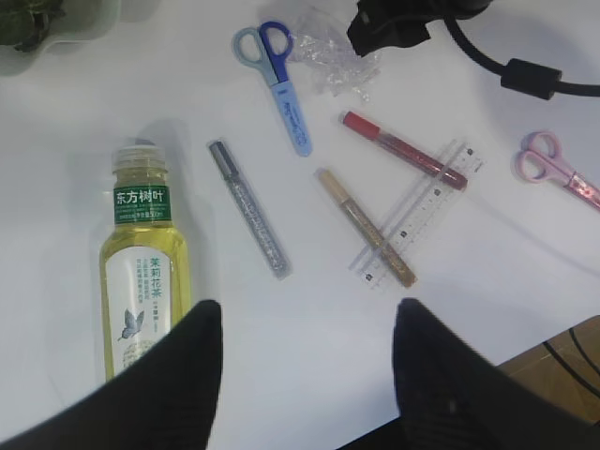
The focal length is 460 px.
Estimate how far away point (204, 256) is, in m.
0.396
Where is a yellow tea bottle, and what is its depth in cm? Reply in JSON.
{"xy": [142, 272], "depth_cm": 33.0}
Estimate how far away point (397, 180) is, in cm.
42.6
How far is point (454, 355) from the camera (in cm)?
8.8
